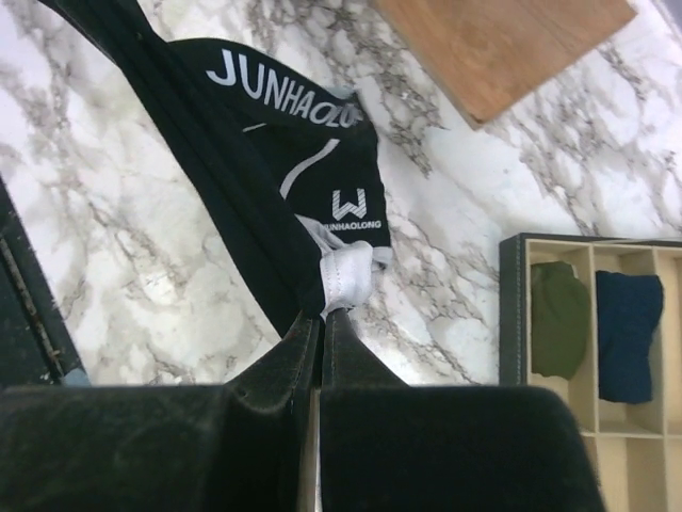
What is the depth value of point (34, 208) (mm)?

405 millimetres, roughly.

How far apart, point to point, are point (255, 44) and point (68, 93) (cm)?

About 19.7 centimetres.

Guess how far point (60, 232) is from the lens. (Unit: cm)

About 40.3 centimetres.

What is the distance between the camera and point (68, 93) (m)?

Point (68, 93) sits about 0.422 metres away.

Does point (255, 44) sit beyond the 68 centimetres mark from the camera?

no

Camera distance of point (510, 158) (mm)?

Looks like 428 millimetres.

